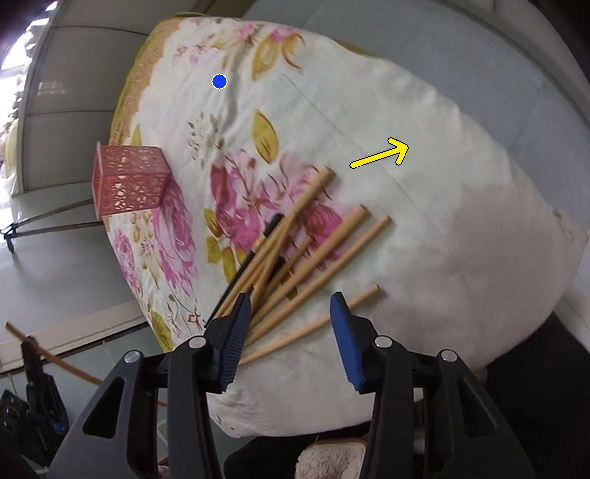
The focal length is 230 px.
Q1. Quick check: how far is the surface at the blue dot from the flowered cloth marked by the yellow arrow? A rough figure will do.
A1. Around 20 centimeters

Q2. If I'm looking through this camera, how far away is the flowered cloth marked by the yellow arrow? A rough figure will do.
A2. Around 11 centimeters

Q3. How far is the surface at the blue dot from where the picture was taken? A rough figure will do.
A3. Around 19 centimeters

